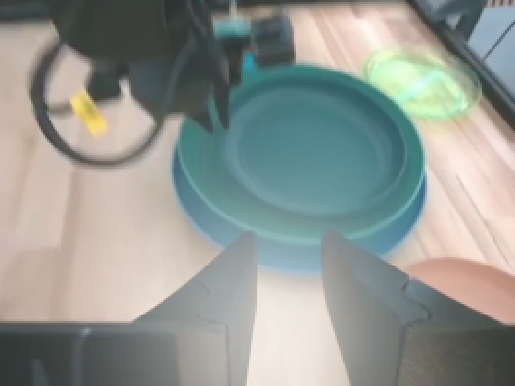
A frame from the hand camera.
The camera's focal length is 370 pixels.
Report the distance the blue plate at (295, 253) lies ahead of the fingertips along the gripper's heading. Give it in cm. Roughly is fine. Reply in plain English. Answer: 18 cm in the pointing direction.
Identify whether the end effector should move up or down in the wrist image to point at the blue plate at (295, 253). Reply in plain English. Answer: It has to go down to point at the blue plate at (295, 253).
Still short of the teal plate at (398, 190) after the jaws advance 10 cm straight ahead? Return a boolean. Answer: True
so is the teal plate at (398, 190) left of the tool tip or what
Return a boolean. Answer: False
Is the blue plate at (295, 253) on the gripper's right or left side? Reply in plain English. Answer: From what I can see, right.
